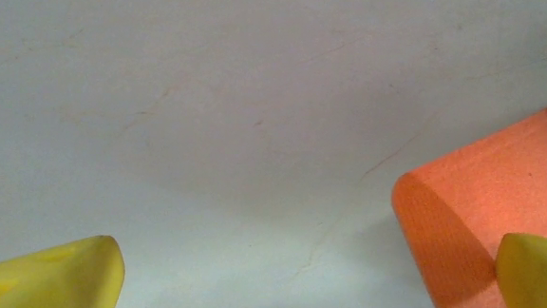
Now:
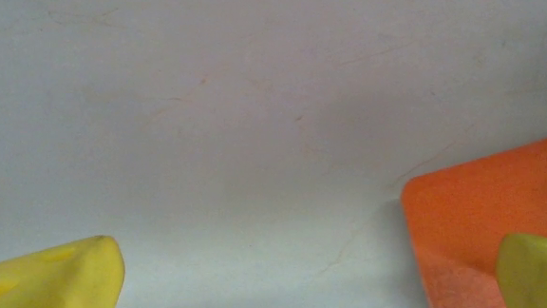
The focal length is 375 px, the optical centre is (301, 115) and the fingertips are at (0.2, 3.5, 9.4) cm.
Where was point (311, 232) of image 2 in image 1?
[281, 235]
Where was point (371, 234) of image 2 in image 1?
[342, 233]
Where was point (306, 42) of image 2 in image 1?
[260, 45]
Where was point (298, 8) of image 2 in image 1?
[249, 12]
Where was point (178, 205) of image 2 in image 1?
[155, 215]
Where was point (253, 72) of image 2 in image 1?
[211, 80]
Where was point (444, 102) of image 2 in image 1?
[405, 93]
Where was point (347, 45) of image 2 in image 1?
[300, 44]
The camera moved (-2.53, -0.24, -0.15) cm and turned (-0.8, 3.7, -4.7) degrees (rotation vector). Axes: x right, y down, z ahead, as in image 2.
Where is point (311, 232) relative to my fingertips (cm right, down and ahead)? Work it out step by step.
Match in image 1: (281, 235)
Lens distortion: small
Corrected for the turn = (281, 235) rotated by (0.8, -3.7, 4.7) degrees = (247, 227)
Disparity in x = 247 − 311 = -64 px
Pixels from centre = 247 − 301 = -54 px
Depth = (focal length × move right − pixels from centre × move ahead) / disparity = (375 × (-2.53) − (-54) × (-0.15)) / (-64) = (-948.75 − 8.1) / (-64) = -956.85 / (-64) = 15.0 cm
Right of the camera = (x − centre x) × depth / focal length = (311 − 301) × 15.0 / 375 = 0.4 cm
Down from the camera = (y − centre y) × depth / focal length = (232 − 115) × 15.0 / 375 = 4.7 cm
From the fingertips = (right, down, depth) − fingertips = (0.4, 4.7, 15.0) − (0.2, 3.5, 9.4) = (0.2, 1.2, 5.6) cm
Would closing now pinch that exact spot? no
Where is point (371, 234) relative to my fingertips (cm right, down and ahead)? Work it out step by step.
Match in image 1: (342, 233)
Lens distortion: small
Corrected for the turn = (342, 233) rotated by (0.8, -3.7, 4.7) degrees = (308, 229)
Disparity in x = 308 − 371 = -63 px
Pixels from centre = 308 − 301 = 7 px
Depth = (focal length × move right − pixels from centre × move ahead) / disparity = (375 × (-2.53) − 7 × (-0.15)) / (-63) = (-948.75 − (-1.05)) / (-63) = -947.7 / (-63) = 15.0 cm
Right of the camera = (x − centre x) × depth / focal length = (371 − 301) × 15.0 / 375 = 2.8 cm
Down from the camera = (y − centre y) × depth / focal length = (234 − 115) × 15.0 / 375 = 4.8 cm
From the fingertips = (right, down, depth) − fingertips = (2.8, 4.8, 15.0) − (0.2, 3.5, 9.4) = (2.6, 1.3, 5.6) cm
Would closing now pinch that exact spot? no
